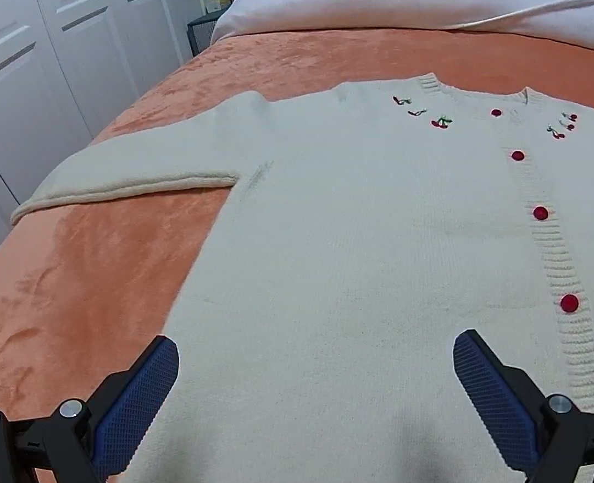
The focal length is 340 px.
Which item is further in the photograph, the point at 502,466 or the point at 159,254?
the point at 159,254

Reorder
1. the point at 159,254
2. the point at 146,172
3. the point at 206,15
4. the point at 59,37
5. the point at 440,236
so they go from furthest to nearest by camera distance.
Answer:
the point at 206,15, the point at 59,37, the point at 146,172, the point at 159,254, the point at 440,236

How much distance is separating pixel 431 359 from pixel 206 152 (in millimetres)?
281

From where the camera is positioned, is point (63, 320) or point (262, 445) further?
point (63, 320)

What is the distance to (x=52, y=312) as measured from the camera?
0.228 meters

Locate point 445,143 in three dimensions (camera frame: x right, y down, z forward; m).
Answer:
(0.143, -0.095, 0.294)

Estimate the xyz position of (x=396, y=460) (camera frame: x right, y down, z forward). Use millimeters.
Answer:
(45, 102, 128)

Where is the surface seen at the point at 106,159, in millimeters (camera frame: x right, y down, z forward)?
(-238, -100, 365)

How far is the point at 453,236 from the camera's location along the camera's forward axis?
0.213 m

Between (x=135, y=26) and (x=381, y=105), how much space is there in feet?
4.569

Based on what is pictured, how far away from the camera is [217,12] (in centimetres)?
153.2

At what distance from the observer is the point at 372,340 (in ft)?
0.571

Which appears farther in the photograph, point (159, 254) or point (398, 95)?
point (398, 95)

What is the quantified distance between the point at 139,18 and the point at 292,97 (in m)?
1.294

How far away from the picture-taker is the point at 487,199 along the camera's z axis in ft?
0.763

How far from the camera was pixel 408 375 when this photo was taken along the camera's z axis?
157 millimetres

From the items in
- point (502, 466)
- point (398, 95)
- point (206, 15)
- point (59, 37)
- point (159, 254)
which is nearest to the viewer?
point (502, 466)

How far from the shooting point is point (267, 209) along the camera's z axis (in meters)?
0.258

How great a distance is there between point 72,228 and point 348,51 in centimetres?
55.5

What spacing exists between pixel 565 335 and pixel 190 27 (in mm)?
1954

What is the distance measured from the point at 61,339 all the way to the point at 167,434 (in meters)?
0.136

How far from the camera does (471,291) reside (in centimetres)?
18.2

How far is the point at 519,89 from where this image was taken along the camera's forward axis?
39.5cm
